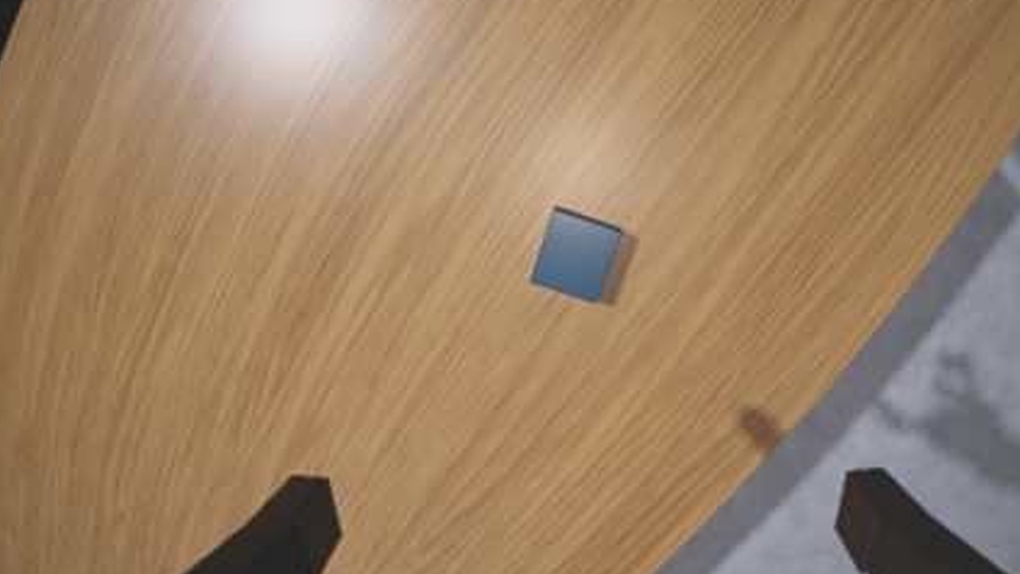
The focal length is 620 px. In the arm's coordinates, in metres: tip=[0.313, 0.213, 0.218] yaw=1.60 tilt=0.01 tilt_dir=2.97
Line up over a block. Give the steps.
Block: at (575, 255)
Where the gripper would land: (584, 264)
Gap right in the image ~ -0.004 m
Gap up in the image ~ 0.004 m
Image right, in the arm's axes = (cos(yaw), sin(yaw)) = (cos(1.60), sin(1.60)) = (-0.029, 1.000)
Image up, in the arm's axes = (-sin(yaw), cos(yaw)) = (-1.000, -0.029)
Move = gap right * image right + gap up * image up = -0.004 * (-0.029, 1.000) + 0.004 * (-1.000, -0.029) = (-0.004, -0.004) m
Goal = tip + move = (0.313, 0.213) + (-0.004, -0.004) = (0.309, 0.209) m
Length of the move = sqrt((-0.004)**2 + (-0.004)**2) = 0.006 m
Lined up already (within 0.02 m)? 0.006 < 0.02, so yes
